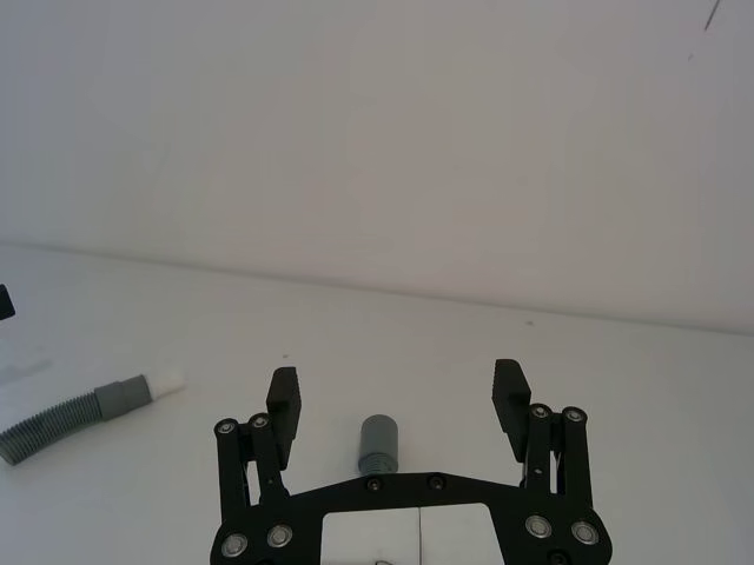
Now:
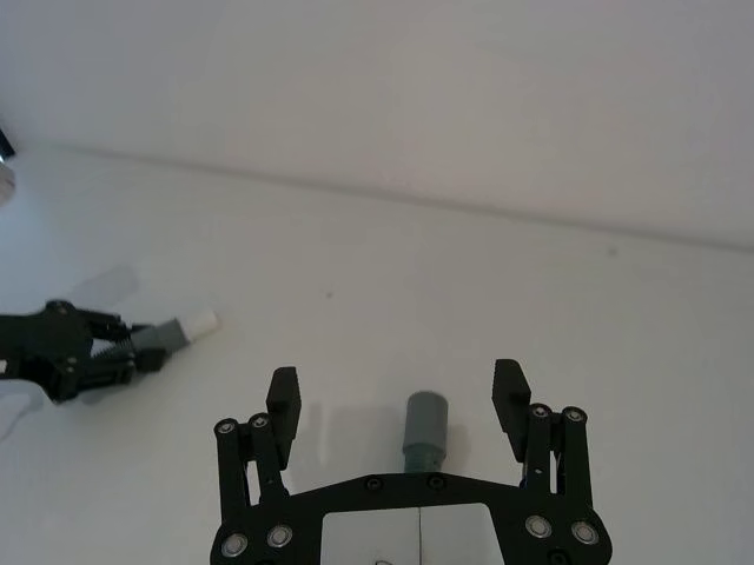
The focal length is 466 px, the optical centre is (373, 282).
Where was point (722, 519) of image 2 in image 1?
[643, 498]
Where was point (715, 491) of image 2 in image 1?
[635, 477]
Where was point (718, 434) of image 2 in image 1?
[633, 433]
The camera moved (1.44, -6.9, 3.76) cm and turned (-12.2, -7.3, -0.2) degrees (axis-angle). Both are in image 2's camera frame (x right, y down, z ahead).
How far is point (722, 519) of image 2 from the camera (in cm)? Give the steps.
In image 1: (643, 498)
Lens distortion: small
Corrected for the turn = (643, 498) rotated by (12.2, 7.3, 0.2) degrees = (704, 400)
Disparity in y = 400 − 519 = -119 px
Pixels from centre = 400 − 282 = 118 px
Depth = (focal length × move down − pixels from centre × move ahead) ÷ disparity = (466 × (-6.9) − 118 × 3.76) ÷ (-119) = (-3215.4 − 443.68) ÷ (-119) = -3659.08 ÷ (-119) = 30.7 cm
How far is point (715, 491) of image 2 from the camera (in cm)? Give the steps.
In image 1: (635, 477)
Lens distortion: small
Corrected for the turn = (635, 477) rotated by (12.2, 7.3, 0.2) degrees = (698, 380)
Disparity in y = 380 − 491 = -111 px
Pixels from centre = 380 − 282 = 98 px
Depth = (focal length × move down − pixels from centre × move ahead) ÷ disparity = (466 × (-6.9) − 98 × 3.76) ÷ (-111) = (-3215.4 − 368.48) ÷ (-111) = -3583.88 ÷ (-111) = 32.3 cm
